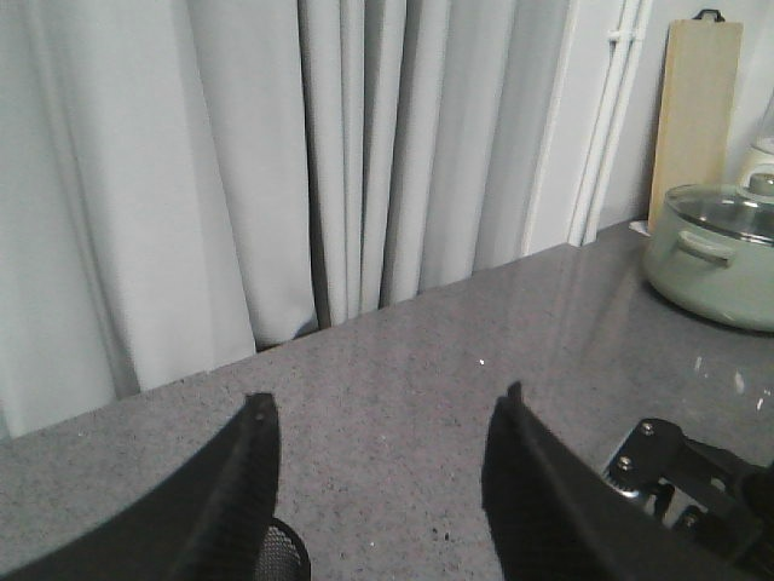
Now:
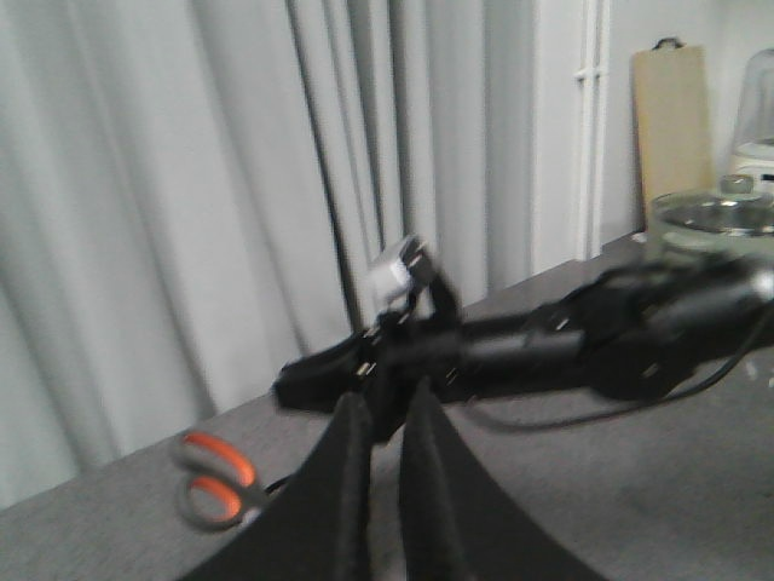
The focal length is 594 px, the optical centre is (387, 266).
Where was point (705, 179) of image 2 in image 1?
[716, 170]
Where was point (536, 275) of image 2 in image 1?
[525, 257]
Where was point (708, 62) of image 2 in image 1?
[743, 42]
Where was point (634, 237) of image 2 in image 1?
[633, 226]
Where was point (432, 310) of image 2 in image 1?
moved
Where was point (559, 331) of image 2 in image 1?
moved
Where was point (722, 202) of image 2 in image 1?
[744, 202]
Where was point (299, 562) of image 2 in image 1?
on the gripper
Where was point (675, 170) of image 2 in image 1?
[689, 157]
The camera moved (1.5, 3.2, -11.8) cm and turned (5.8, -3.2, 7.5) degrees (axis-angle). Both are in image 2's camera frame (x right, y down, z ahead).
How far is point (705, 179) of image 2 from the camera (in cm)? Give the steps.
Match in image 1: (716, 170)
Lens distortion: small
Corrected for the turn = (716, 170) rotated by (-5.8, 3.2, -7.5) degrees = (743, 184)
Disparity in x = 743 − 705 = 38 px
Pixels from centre = 743 − 387 = 356 px
Depth = (focal length × move right − pixels from centre × move ahead) ÷ disparity = (594 × 1.5 − 356 × (-11.8)) ÷ 38 = (891 − (-4200.8)) ÷ 38 = 5091.8 ÷ 38 = 134.0 cm
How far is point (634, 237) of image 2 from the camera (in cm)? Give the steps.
Match in image 1: (633, 226)
Lens distortion: small
Corrected for the turn = (633, 226) rotated by (-5.8, 3.2, -7.5) degrees = (668, 251)
Disparity in x = 668 − 634 = 34 px
Pixels from centre = 668 − 387 = 281 px
Depth = (focal length × move right − pixels from centre × move ahead) ÷ disparity = (594 × 1.5 − 281 × (-11.8)) ÷ 34 = (891 − (-3315.8)) ÷ 34 = 4206.8 ÷ 34 = 123.7 cm
